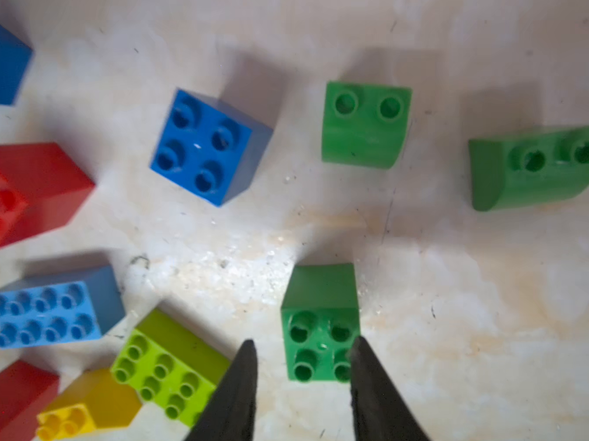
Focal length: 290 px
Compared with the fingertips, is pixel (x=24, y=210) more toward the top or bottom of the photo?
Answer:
Top.
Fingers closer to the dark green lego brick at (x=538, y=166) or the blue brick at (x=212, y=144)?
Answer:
The blue brick.
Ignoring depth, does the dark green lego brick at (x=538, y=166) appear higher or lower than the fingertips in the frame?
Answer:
Higher.
